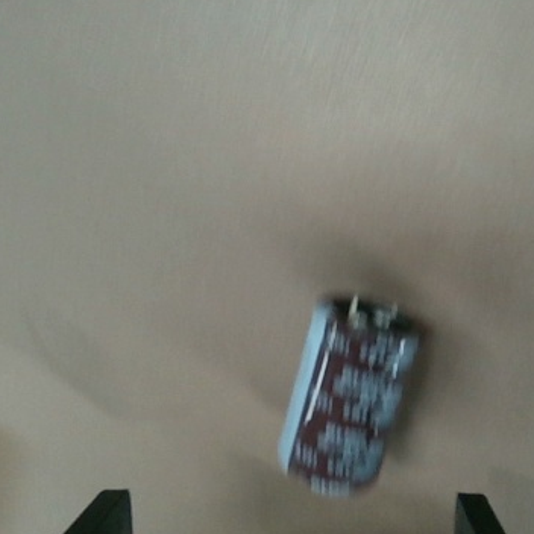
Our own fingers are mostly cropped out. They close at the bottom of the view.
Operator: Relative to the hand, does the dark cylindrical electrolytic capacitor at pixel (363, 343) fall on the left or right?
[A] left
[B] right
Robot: [B]
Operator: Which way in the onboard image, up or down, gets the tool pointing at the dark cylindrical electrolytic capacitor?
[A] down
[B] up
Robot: [B]
